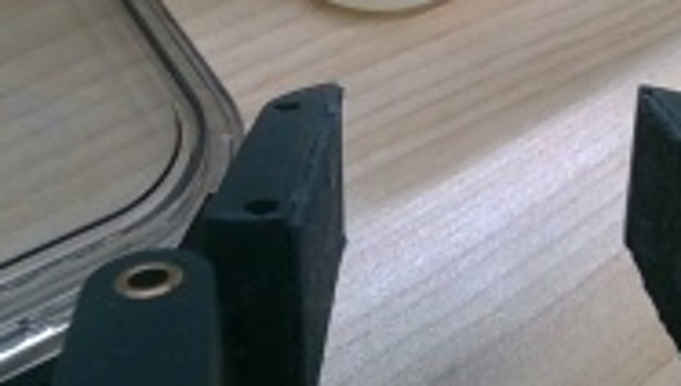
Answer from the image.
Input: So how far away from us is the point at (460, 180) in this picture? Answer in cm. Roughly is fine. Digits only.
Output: 16
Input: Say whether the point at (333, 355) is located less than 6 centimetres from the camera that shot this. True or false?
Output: False.
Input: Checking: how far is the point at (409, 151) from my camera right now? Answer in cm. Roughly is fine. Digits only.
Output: 16
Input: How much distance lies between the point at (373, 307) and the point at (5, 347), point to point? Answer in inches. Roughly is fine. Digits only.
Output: 2
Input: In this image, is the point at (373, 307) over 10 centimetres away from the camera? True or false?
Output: True.
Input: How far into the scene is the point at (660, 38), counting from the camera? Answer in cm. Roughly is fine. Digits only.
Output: 18
